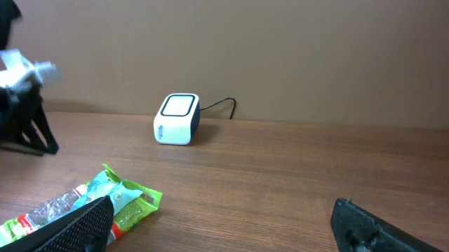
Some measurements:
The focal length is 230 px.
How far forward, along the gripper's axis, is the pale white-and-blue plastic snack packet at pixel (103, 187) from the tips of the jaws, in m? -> ~0.168 meters
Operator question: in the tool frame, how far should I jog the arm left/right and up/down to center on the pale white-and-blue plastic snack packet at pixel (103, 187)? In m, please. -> left: 0.161 meters, down: 0.132 meters
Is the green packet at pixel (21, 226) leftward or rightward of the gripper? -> left
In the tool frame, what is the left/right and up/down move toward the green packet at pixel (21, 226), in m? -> left: 0.249 meters, down: 0.159 meters
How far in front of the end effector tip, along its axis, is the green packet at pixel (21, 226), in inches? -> ~5.0 inches
